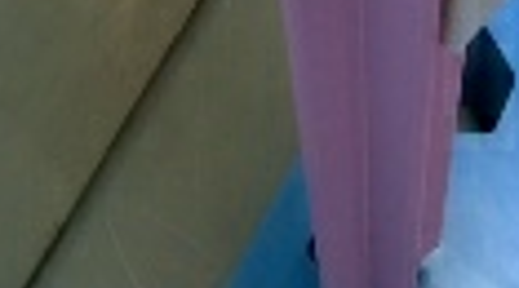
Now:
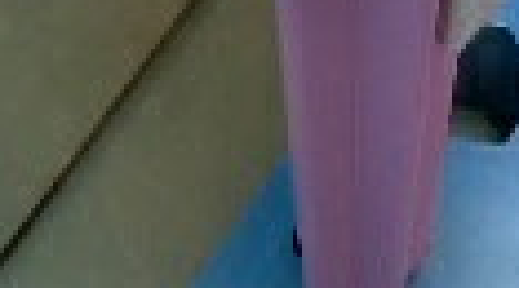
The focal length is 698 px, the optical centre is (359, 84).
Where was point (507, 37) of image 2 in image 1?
[486, 35]
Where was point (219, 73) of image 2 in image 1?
[208, 102]
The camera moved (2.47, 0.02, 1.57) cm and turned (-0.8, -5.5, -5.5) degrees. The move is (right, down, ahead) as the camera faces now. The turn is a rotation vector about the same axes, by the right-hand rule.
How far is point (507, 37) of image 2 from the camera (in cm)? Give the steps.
Same point in image 1: (486, 35)
Lens distortion: small, but non-square pixels can throw off triangulation
Depth by eye ≈ 27.0 cm
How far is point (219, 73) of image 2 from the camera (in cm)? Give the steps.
Same point in image 1: (208, 102)
Lens distortion: small
Corrected for the turn = (208, 102) rotated by (0.8, 5.5, 5.5) degrees = (276, 81)
Disparity in x = 276 - 219 = 57 px
Pixels from centre = 276 - 359 = -83 px
Depth = (focal length × move right - pixels from centre × move ahead) / disparity = (698 × 2.47 - (-83) × 1.57) / 57 = (1724.06 - (-130.31)) / 57 = 1854.37 / 57 = 32.5 cm
